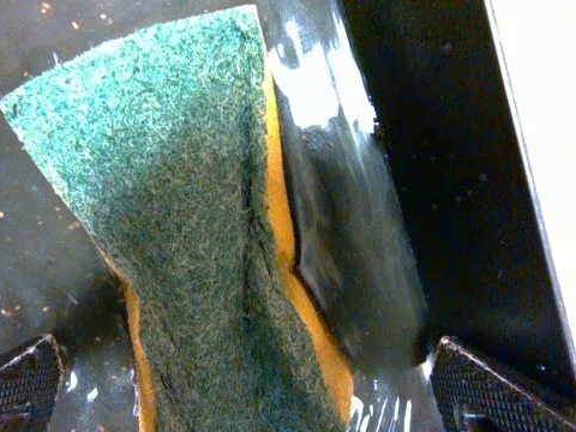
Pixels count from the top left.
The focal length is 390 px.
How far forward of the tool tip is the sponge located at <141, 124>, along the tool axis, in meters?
Still 0.010 m.

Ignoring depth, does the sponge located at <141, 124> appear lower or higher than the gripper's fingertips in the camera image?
In the camera image, the sponge located at <141, 124> appears higher than the gripper's fingertips.

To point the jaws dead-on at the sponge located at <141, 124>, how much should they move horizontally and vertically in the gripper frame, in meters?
Move 0.022 m to the left and 0.055 m up.

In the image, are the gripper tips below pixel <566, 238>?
Yes.

